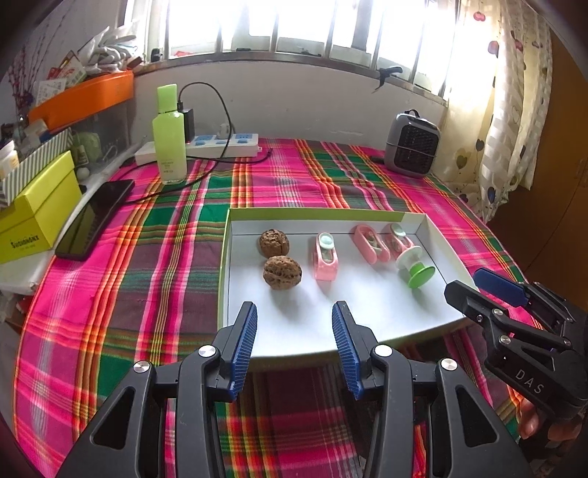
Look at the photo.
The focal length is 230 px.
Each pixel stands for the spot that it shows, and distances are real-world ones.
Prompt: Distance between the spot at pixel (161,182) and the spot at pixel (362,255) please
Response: 31.9 cm

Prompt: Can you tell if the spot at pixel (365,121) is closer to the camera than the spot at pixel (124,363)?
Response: No

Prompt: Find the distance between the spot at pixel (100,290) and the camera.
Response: 16.3 cm

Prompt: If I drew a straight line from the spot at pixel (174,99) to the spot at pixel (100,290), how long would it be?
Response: 26.1 cm

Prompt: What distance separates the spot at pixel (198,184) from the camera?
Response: 31.1 cm

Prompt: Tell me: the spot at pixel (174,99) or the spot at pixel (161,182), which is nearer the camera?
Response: The spot at pixel (174,99)

